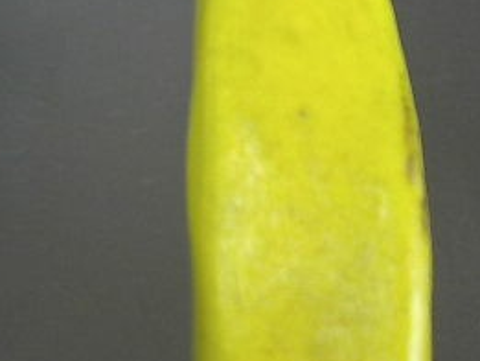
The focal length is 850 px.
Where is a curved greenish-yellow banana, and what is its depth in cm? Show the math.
Position in the image: (309, 234)
Edges: (188, 172), (421, 170)
Size in the image = √((421 - 188)² + (172 - 170)²) = 233 px
Real size ≈ 3.0 cm
Distance from the camera = focal length × real size / size in the image = 850 × 3.0 / 233 = 10.9 cm
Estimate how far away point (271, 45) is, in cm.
11.4
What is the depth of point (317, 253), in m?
0.101
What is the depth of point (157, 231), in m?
0.389
